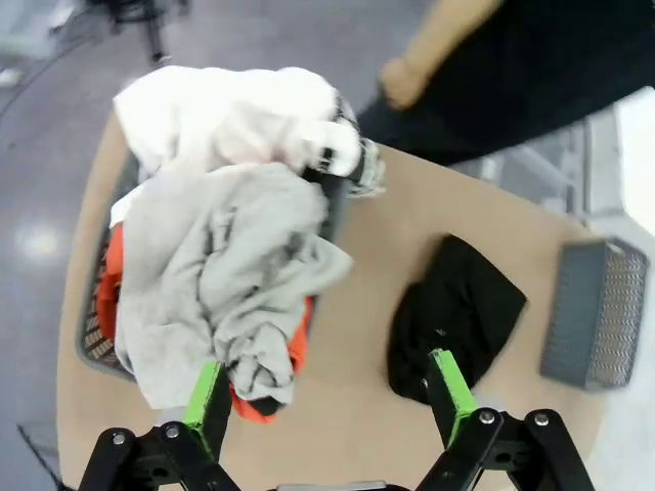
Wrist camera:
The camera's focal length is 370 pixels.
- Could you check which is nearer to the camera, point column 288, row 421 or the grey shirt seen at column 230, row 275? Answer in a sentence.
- The grey shirt seen at column 230, row 275 sits closer.
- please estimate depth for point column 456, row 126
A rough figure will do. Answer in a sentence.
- I'd estimate 28 in.
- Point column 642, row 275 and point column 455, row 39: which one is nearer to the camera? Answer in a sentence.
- Point column 455, row 39 is in front.
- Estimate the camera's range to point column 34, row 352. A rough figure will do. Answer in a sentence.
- Its depth is about 41 in.
